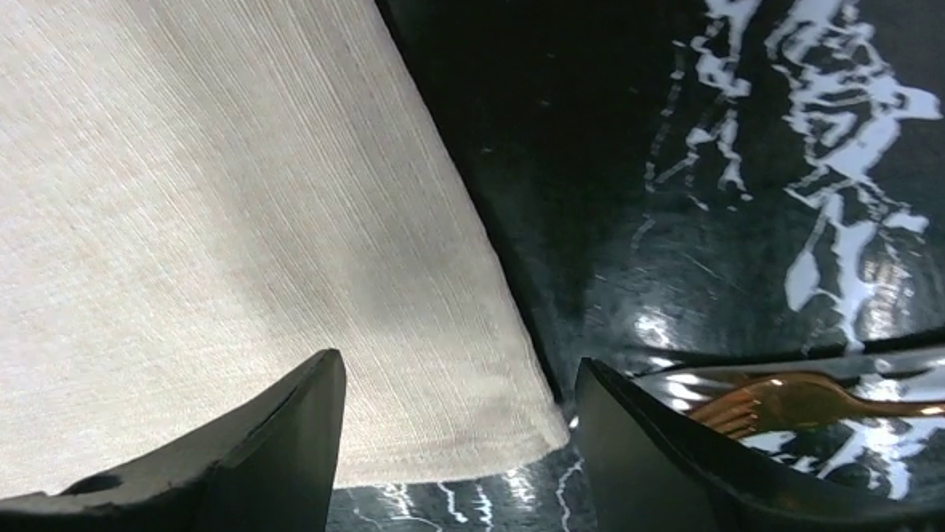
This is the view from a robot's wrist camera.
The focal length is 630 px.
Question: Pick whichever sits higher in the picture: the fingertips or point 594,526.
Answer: the fingertips

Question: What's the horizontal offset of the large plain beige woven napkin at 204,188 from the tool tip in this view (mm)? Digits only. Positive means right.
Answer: -57

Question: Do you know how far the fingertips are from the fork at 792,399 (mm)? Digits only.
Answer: 87

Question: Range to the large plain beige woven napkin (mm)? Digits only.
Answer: 142

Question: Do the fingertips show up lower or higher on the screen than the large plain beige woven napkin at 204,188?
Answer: lower

